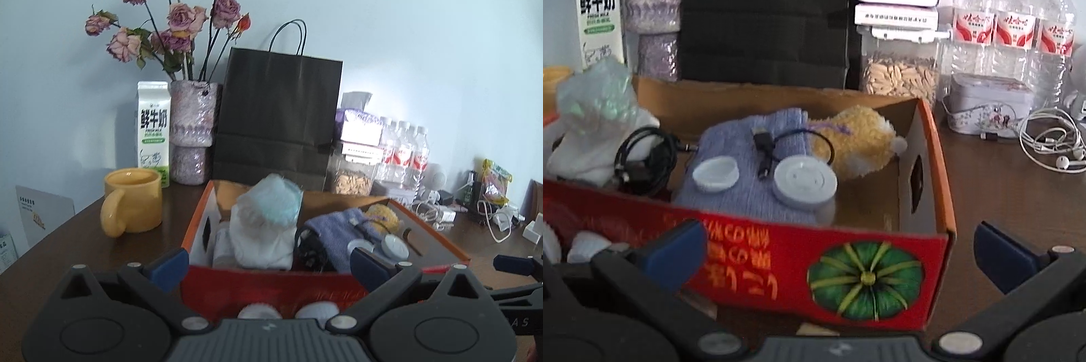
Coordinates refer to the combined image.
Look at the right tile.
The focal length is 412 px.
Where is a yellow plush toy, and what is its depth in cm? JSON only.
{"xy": [862, 142], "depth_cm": 31.8}
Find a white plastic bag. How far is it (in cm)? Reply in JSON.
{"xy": [593, 108], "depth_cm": 24.5}
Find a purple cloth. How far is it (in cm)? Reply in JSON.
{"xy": [747, 169], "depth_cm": 27.4}
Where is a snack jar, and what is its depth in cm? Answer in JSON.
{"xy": [899, 69], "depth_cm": 51.8}
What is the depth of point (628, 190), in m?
0.247
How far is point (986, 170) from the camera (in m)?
0.413
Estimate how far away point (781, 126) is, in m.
0.321
